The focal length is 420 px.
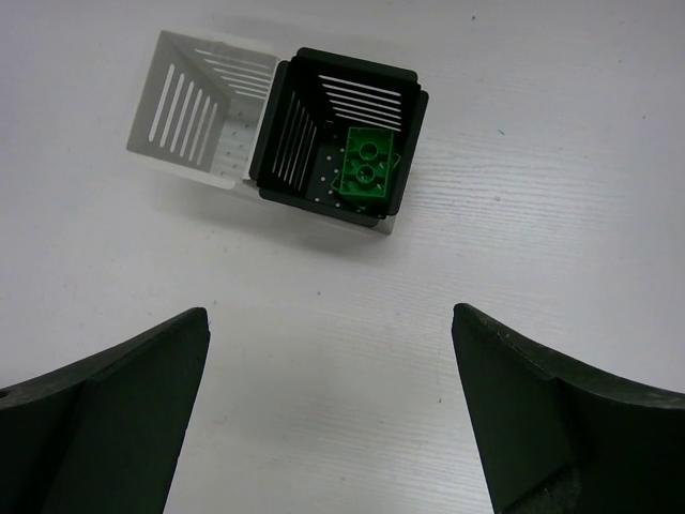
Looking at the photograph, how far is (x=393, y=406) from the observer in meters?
0.326

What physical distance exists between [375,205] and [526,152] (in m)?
0.123

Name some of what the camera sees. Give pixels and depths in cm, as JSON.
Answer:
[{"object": "black bin", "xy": [284, 139], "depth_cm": 25.8}, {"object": "white bin", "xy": [198, 118], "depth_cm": 30.9}, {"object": "green brick", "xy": [366, 166], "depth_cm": 28.6}]

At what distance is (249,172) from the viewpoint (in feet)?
0.769

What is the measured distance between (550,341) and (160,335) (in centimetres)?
28.6

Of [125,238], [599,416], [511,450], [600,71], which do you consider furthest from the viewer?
[125,238]

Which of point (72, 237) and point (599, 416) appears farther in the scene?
point (72, 237)

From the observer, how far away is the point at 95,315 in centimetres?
36.2

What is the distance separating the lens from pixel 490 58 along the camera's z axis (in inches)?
12.63

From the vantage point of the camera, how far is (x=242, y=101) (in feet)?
1.108

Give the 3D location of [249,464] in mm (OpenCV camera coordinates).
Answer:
(-77, 165, 341)

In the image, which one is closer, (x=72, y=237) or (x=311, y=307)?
(x=311, y=307)

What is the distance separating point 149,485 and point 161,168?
0.185 meters

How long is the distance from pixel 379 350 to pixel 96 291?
0.810 ft

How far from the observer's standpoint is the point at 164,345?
0.113 m

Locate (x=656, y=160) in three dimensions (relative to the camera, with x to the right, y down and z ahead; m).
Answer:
(0.227, -0.073, 0.304)

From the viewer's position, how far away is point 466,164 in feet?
1.056

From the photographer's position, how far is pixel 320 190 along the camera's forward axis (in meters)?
0.336
